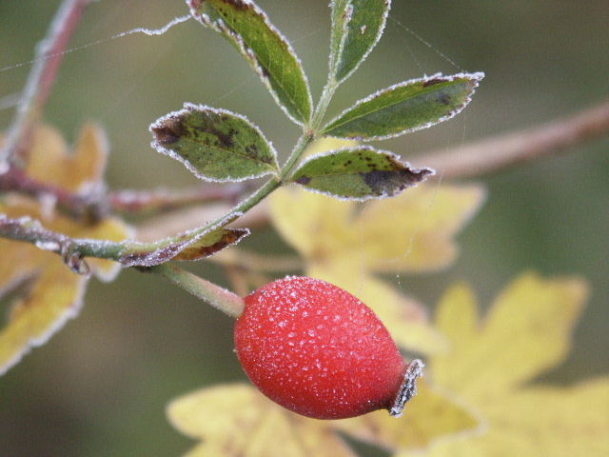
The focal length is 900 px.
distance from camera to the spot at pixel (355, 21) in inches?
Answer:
4 in
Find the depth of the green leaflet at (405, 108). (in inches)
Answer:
4 in
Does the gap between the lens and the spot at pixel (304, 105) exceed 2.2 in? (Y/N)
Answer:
Y
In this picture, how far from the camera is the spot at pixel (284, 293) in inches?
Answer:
4 in
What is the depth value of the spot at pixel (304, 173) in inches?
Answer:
4 in
